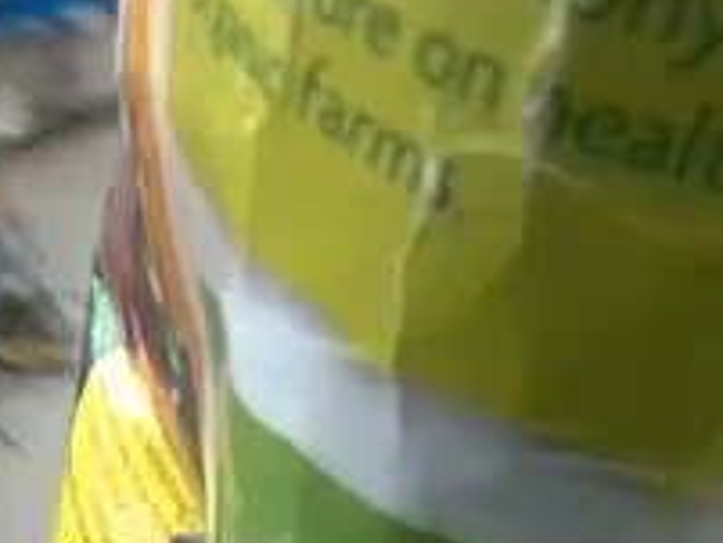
Looking through the camera, the surface at (591, 163) is about 50mm away.
Judging by eye, the surface at (1, 242) is 3312mm from the camera.
From the camera's viewpoint, the farther of the surface at (390, 422) and the surface at (95, 84) is the surface at (95, 84).
The surface at (591, 163) lies at a distance from the surface at (224, 246) of about 22mm.
The z-distance from the camera to the surface at (591, 88) is 49mm.
The camera sees the surface at (224, 246) at a depth of 63mm.
